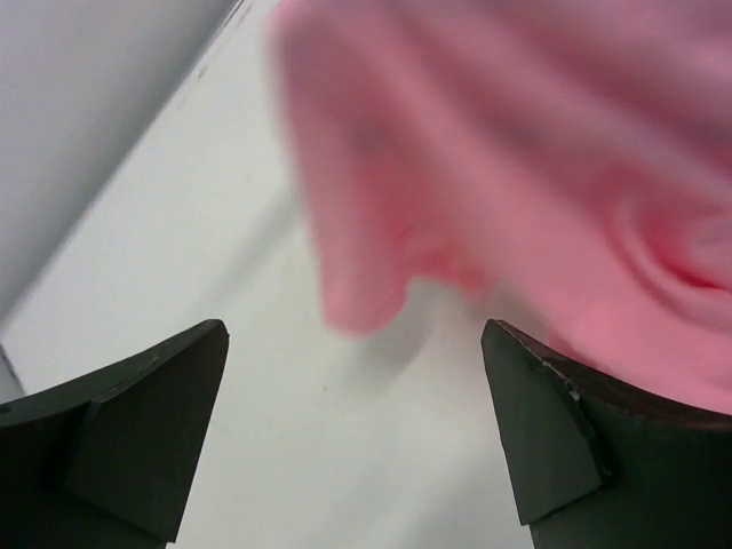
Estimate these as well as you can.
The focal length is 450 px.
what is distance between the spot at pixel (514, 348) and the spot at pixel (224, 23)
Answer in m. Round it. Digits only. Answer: 0.55
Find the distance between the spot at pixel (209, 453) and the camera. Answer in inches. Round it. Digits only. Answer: 16
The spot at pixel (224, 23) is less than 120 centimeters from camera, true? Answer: Yes
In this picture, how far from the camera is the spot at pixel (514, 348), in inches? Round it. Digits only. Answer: 5
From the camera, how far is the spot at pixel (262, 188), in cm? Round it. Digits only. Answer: 44
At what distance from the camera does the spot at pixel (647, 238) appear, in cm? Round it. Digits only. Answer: 26
